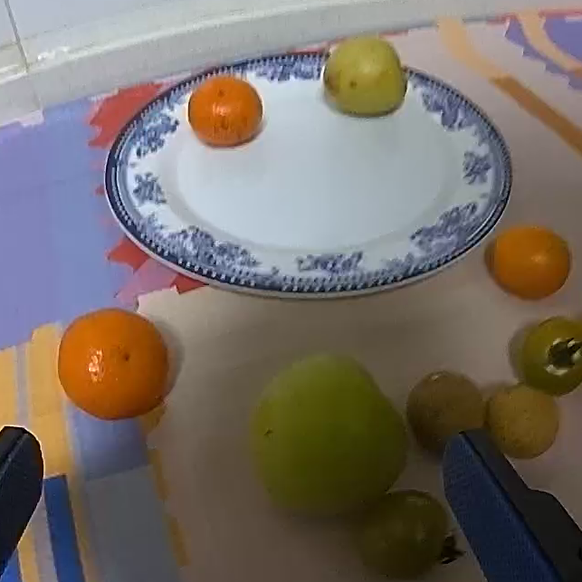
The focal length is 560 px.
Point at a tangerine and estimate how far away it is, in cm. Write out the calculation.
Pixel: (224, 109)
Edge pixels: (186, 111), (262, 111)
Apparent size = 262 - 186 = 76 px
Actual size: about 4.2 cm
Distance from the camera = focal length * actual size / apparent size = 560 * 4.2 / 76 = 30.9 cm
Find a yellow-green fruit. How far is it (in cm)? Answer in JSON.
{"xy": [364, 75], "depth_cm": 29.1}
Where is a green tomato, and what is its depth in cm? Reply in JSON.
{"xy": [552, 355], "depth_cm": 17.2}
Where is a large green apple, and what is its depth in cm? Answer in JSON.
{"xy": [329, 434], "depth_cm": 14.6}
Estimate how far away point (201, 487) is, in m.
0.179
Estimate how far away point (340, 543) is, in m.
0.160
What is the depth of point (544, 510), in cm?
7.7
